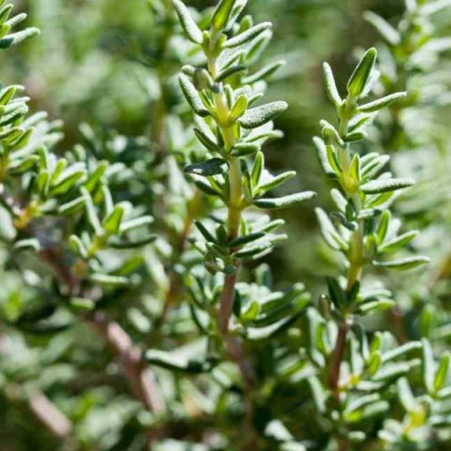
The estimated length of the green leaf at pixel (178, 362) is 0.4 inches.
As the crow flies, the upright sprig at pixel (235, 155) to the green leaf at pixel (178, 362) is 1.8 inches.
The estimated width of the green leaf at pixel (178, 362) is 0.1 inches.
From where the picture was taken, the green leaf at pixel (178, 362) is about 9.7 inches away.
